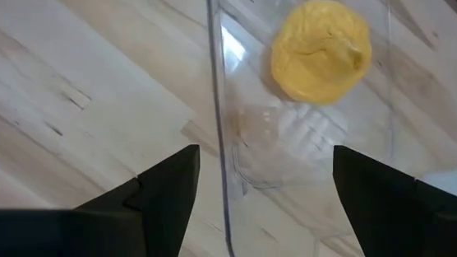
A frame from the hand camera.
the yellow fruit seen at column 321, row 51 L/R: Right.
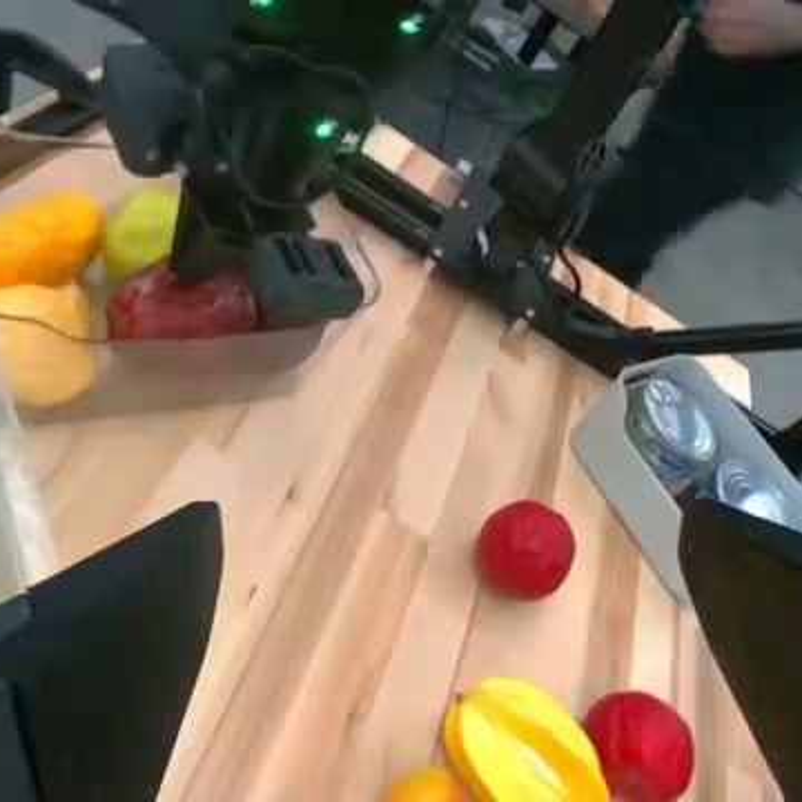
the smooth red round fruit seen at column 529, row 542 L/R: Right.
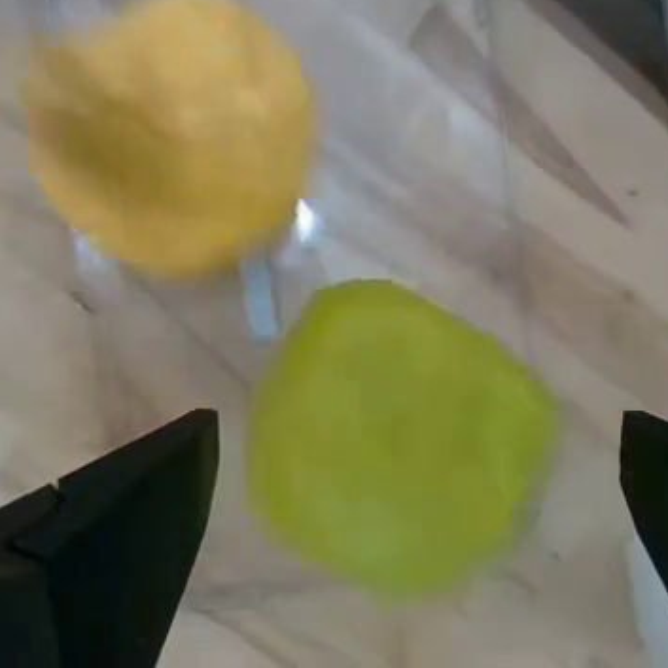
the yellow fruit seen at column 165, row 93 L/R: Left.
